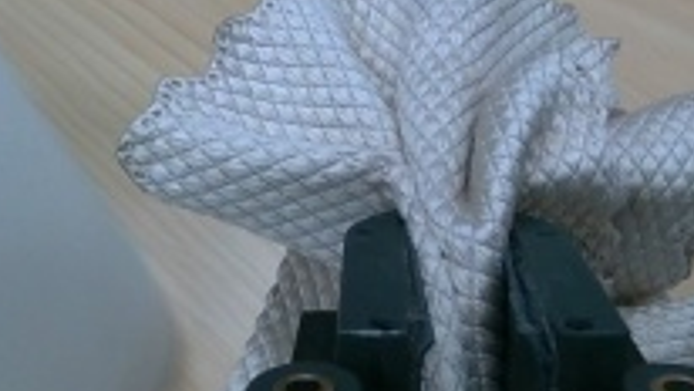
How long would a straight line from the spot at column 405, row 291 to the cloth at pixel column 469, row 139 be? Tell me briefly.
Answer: Best guess: 0.030 metres.
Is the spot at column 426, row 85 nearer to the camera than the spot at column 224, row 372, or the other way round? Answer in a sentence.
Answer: That would be the spot at column 426, row 85.
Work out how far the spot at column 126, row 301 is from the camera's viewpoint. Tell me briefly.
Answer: Looks like 0.207 metres.
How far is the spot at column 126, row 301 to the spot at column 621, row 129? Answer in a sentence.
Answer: That's roughly 0.145 metres.
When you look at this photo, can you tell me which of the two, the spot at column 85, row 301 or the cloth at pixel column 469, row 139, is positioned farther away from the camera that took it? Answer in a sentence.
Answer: That's the spot at column 85, row 301.
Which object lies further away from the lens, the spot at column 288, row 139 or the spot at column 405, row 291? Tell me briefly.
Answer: The spot at column 288, row 139.
